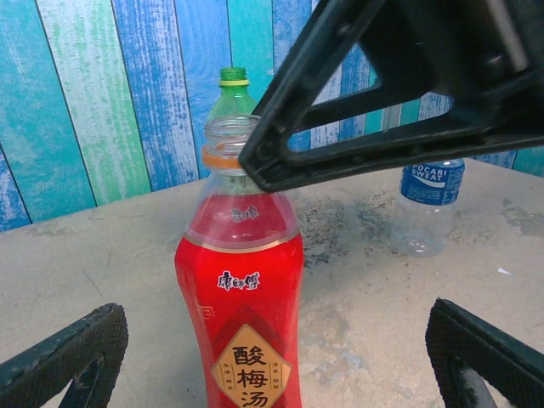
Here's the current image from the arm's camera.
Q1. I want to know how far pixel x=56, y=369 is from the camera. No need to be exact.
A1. 7 cm

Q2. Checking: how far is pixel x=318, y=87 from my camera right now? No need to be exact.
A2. 9 cm

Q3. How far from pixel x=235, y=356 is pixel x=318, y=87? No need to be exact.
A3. 12 cm

